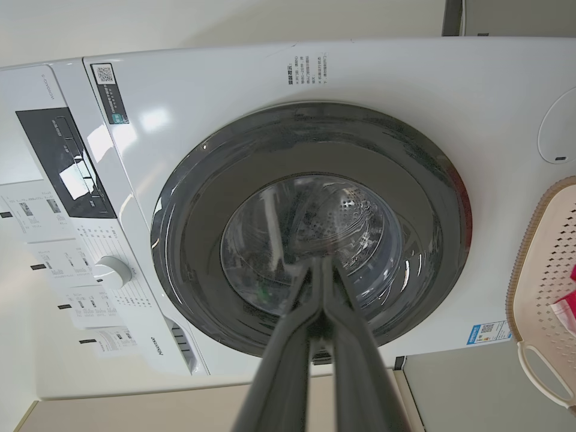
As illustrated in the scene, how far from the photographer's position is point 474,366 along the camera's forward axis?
861 millimetres

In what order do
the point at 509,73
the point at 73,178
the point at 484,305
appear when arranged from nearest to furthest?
the point at 509,73 → the point at 73,178 → the point at 484,305

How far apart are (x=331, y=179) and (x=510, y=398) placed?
2.557 feet

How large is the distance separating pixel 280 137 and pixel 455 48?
0.803 ft

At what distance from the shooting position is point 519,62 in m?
0.370

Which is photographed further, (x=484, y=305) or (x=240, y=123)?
(x=484, y=305)

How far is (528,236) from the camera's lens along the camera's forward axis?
43.7cm

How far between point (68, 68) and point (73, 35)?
39.2 centimetres

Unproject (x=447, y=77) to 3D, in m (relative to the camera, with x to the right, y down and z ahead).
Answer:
(0.206, -0.181, 0.383)

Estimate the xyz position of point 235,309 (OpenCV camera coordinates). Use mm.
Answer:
(-99, 176, 567)

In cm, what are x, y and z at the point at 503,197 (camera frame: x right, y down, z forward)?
(35.4, -3.2, 46.2)

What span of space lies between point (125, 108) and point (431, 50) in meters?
0.398

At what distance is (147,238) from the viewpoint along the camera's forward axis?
50.1 centimetres

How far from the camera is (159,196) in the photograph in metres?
0.452

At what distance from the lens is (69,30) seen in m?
0.687

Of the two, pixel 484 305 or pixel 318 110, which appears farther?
pixel 484 305

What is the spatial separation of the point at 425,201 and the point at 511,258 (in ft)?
0.841

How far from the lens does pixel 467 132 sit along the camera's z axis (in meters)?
0.414

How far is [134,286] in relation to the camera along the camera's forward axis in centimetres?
55.0

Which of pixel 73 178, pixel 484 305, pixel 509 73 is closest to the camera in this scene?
pixel 509 73

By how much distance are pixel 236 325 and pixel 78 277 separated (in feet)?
1.148

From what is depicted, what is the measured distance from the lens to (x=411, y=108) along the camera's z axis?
404mm

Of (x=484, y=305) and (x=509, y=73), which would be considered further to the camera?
(x=484, y=305)
